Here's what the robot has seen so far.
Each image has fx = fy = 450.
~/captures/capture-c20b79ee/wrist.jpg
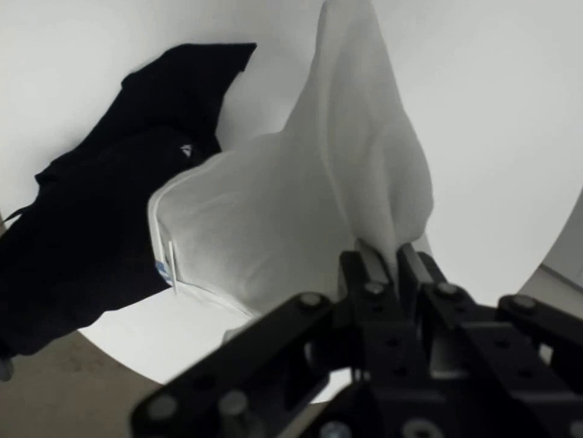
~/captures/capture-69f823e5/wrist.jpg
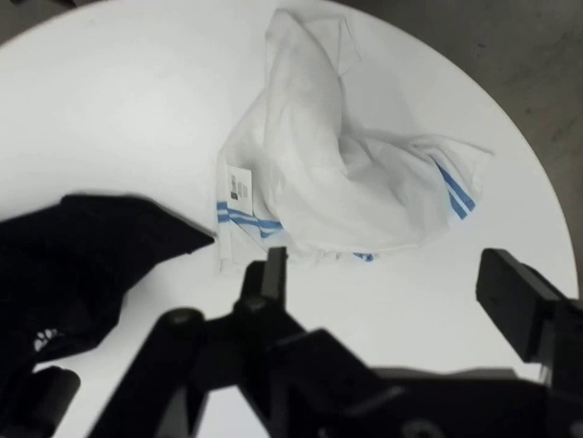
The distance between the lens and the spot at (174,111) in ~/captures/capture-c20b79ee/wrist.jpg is 539 mm.
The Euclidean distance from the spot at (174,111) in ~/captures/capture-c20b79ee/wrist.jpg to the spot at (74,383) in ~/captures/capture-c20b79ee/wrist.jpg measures 1530 mm.
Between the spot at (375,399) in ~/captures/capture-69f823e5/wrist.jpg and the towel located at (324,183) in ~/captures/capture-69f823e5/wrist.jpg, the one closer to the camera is the spot at (375,399) in ~/captures/capture-69f823e5/wrist.jpg.
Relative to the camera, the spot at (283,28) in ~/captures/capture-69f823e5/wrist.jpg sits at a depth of 460 mm.
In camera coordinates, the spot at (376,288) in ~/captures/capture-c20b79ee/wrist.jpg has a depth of 128 mm.
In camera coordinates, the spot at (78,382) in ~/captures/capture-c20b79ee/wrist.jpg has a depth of 1693 mm.
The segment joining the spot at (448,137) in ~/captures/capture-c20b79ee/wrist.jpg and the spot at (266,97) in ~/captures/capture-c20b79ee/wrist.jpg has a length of 270 mm.
